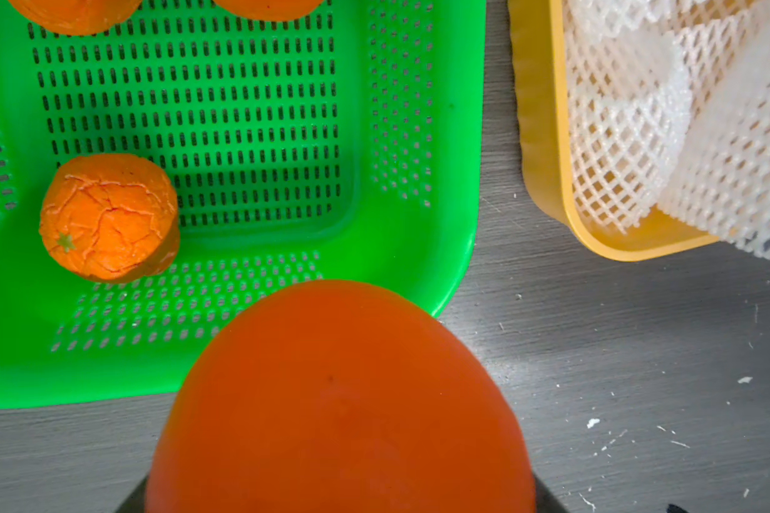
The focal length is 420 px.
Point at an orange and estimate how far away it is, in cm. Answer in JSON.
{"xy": [272, 481], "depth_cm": 5.6}
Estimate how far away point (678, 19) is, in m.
0.20
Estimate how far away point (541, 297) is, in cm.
30.8
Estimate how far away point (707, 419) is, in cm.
35.3
